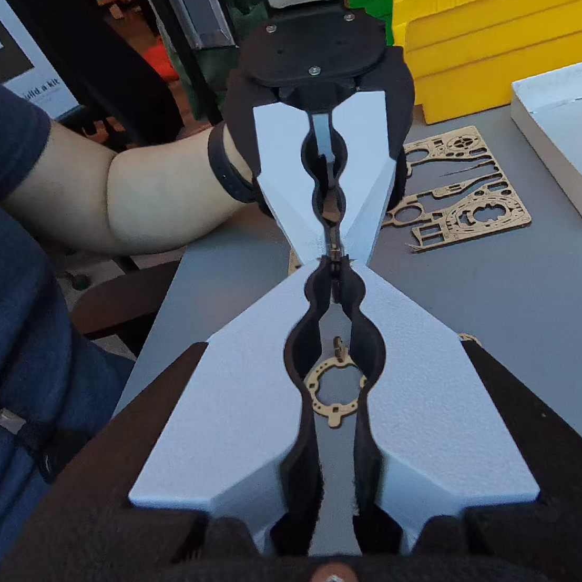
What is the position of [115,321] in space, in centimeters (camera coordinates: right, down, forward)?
(-20.3, 3.7, 53.5)

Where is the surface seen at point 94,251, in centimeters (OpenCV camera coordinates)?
(-19.5, -4.0, 46.2)

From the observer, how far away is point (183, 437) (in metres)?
0.076

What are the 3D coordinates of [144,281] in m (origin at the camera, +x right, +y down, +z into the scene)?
(-0.182, -0.011, 0.573)

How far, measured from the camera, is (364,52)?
0.201 meters

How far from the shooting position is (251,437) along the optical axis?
2.94 inches

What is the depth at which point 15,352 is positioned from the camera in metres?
0.305

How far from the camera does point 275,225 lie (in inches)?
15.65

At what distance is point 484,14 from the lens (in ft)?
1.139

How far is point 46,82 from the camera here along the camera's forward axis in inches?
28.67

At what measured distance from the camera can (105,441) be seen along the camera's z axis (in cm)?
7.7

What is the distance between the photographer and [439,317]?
0.253 m

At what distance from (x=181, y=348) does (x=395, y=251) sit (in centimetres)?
17.4

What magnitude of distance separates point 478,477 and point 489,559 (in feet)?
0.040
